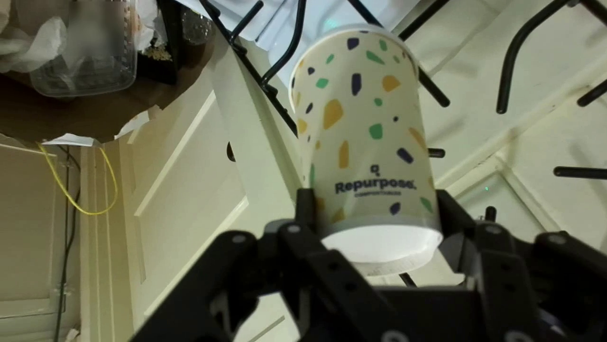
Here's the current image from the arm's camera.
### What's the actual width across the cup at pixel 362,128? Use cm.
Probably around 5.8 cm.

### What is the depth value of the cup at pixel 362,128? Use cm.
Roughly 15.5 cm.

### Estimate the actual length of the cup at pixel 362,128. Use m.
My estimate is 0.128 m.

